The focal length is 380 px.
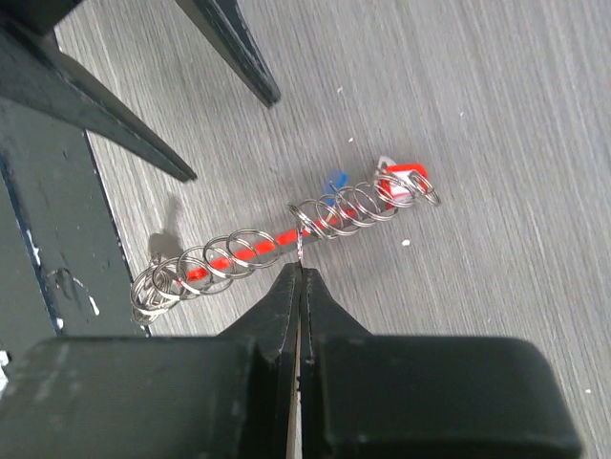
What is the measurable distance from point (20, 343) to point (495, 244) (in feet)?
1.112

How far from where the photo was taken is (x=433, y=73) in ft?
0.829

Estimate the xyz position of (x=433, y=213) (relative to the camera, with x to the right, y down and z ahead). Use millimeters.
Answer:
(88, -11, 259)

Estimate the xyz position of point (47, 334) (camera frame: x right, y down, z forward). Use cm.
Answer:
(-18.1, 7.3, 25.8)

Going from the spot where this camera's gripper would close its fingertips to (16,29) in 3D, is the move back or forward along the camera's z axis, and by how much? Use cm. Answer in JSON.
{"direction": "back", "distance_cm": 5.0}

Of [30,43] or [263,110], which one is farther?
[263,110]

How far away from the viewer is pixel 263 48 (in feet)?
0.821

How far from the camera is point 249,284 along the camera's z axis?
25.9 centimetres

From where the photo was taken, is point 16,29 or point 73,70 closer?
point 16,29

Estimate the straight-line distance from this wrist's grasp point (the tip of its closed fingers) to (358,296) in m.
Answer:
0.122

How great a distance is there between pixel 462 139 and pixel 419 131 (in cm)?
3.0

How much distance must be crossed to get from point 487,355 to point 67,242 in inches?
11.30

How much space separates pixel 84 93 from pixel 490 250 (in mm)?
252

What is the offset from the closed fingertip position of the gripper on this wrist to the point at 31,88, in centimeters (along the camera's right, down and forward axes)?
(-7.7, -5.9, -4.3)

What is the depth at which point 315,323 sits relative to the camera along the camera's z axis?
0.086 meters

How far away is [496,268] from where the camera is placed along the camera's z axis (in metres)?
0.262

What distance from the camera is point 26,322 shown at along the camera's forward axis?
0.844 feet

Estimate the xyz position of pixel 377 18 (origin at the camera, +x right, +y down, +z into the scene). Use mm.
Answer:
(48, -141, 250)

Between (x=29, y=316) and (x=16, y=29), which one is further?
(x=29, y=316)

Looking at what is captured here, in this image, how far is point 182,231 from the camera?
257mm

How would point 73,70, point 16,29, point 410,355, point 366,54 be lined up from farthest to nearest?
point 366,54 → point 73,70 → point 16,29 → point 410,355

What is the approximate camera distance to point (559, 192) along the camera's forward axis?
10.20 inches

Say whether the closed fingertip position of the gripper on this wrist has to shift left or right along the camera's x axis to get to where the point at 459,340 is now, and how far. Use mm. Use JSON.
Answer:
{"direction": "right", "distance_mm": 17}

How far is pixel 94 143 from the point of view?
253mm

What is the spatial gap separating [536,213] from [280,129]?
0.615ft

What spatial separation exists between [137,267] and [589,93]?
0.334 m

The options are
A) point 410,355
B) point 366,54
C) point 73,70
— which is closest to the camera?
point 410,355
